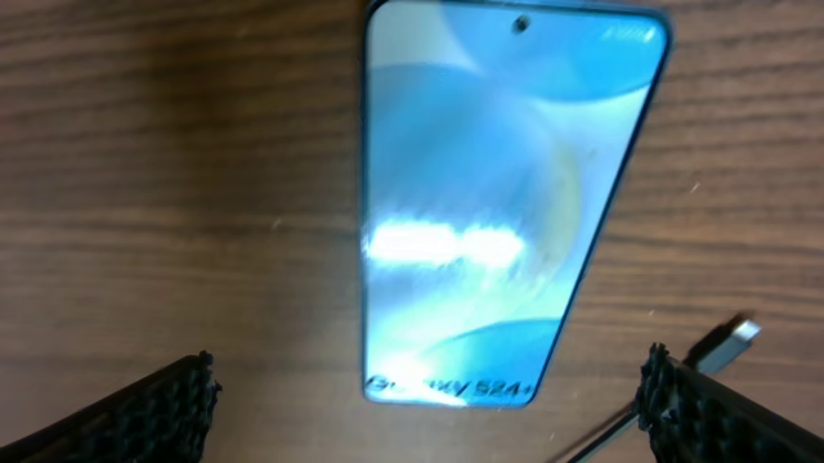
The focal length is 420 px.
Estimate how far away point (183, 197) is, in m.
0.133
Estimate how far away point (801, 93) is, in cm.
11.5
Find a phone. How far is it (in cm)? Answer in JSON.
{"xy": [510, 85], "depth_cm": 10.5}
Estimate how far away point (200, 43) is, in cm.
10.7
